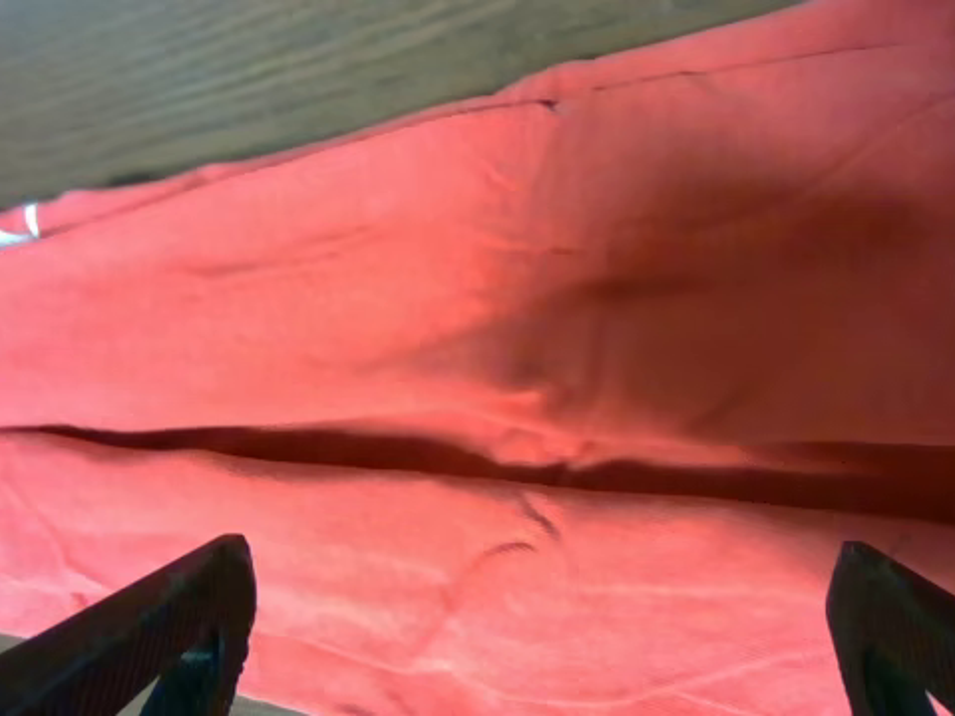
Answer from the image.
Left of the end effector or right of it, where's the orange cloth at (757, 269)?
Right.
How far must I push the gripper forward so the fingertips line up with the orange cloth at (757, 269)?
Roughly 0.08 meters.
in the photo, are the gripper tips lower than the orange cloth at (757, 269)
Yes.
